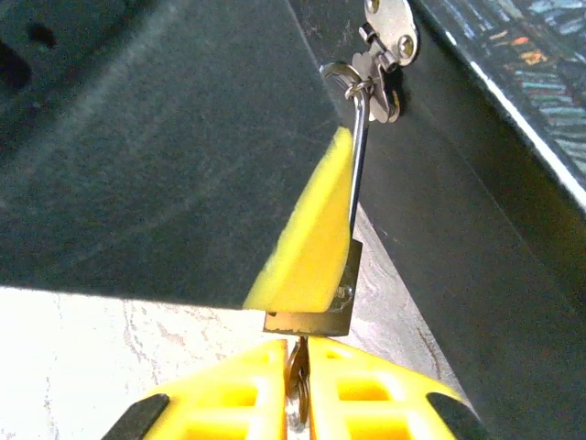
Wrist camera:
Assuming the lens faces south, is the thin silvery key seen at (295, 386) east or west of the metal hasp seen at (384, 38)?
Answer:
east
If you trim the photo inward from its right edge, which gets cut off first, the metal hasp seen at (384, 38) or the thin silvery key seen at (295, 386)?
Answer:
the metal hasp
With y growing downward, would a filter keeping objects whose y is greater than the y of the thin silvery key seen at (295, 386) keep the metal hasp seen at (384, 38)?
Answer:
no
